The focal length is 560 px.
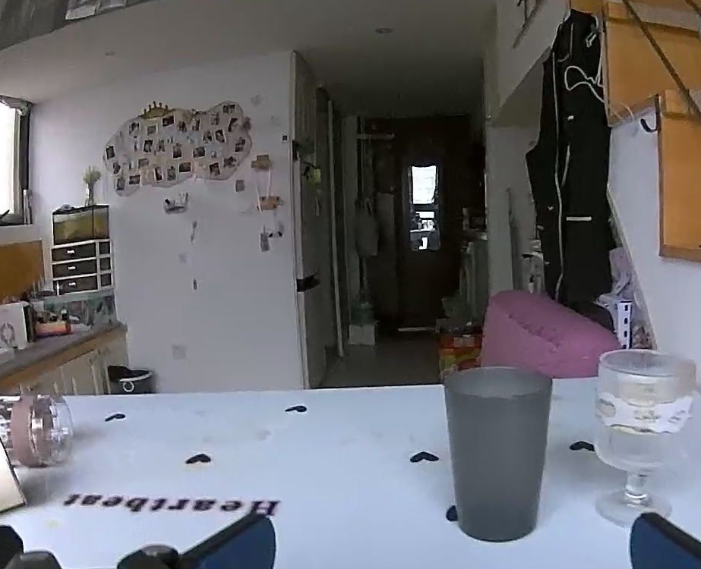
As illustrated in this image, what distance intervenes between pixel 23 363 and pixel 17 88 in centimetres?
171.3

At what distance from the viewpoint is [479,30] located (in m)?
2.652

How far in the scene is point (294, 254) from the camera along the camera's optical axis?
120.93 inches

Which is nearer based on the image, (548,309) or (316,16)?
(548,309)

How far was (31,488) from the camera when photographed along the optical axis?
0.487 meters

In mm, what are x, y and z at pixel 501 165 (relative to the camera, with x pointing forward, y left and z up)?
(2845, -765, 636)

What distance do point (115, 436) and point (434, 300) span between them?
4.291m

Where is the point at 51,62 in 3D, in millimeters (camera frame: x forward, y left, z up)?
(2513, 1605, 1207)

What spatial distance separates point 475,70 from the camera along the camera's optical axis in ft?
11.314

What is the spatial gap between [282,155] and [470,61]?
126.4 cm

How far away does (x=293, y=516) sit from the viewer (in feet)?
1.376

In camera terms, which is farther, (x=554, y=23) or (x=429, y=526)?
(x=554, y=23)

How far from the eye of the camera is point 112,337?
302.4 centimetres

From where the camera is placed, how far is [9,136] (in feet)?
10.042

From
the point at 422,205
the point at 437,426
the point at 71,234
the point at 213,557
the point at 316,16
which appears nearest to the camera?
the point at 213,557

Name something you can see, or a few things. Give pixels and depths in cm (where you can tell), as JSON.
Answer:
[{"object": "stemmed glass", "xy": [643, 433]}, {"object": "grey cup", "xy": [497, 456], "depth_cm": 34.4}]

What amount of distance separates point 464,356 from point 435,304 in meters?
1.776

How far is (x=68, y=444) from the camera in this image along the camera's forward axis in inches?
22.50
